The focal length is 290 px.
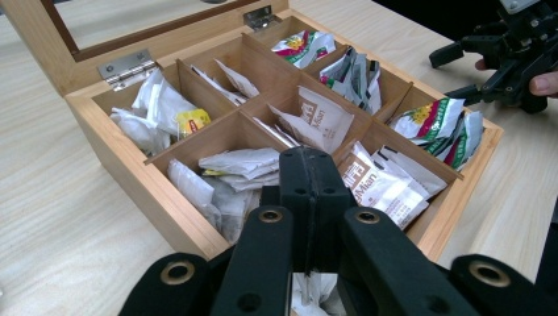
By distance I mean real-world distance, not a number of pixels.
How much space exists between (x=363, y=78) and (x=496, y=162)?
0.202m

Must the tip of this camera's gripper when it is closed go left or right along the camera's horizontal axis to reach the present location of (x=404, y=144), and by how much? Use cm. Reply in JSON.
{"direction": "right", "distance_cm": 8.0}

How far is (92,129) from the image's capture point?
0.174m

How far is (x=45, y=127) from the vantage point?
0.846 ft

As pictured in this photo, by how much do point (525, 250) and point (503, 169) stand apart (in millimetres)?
94

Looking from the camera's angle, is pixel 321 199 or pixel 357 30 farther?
pixel 357 30

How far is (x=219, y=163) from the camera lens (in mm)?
175

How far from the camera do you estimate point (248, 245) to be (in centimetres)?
6.3

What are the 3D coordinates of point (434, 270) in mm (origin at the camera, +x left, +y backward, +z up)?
(-30, -55, -22)

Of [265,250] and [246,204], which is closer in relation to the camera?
[265,250]

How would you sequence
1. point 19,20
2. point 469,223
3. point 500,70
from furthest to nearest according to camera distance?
point 500,70 > point 469,223 > point 19,20

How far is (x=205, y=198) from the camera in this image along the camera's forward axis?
0.156 metres

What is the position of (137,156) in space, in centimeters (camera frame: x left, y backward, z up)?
(8.2, -16.4, 0.1)

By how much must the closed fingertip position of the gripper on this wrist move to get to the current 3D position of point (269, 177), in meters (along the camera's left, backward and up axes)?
(0.016, -0.060, -0.004)

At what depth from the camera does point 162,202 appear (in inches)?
5.86

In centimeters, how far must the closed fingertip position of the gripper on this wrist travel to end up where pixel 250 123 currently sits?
9.3

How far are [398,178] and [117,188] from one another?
0.715 feet

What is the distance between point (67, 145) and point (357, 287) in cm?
27.4

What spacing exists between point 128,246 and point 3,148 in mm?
148

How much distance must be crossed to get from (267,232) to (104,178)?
0.717 ft

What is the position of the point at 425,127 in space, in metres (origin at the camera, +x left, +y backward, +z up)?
(-0.115, -0.223, 0.025)

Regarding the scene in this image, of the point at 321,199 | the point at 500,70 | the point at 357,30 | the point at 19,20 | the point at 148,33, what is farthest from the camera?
the point at 357,30

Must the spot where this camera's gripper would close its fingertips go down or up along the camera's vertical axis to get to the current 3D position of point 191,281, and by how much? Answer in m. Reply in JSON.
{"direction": "down", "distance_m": 0.017}

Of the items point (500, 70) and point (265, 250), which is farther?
point (500, 70)

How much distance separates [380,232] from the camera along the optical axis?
0.069 meters

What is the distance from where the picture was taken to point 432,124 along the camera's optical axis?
0.222 meters

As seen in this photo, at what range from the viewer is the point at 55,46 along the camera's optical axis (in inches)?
6.89
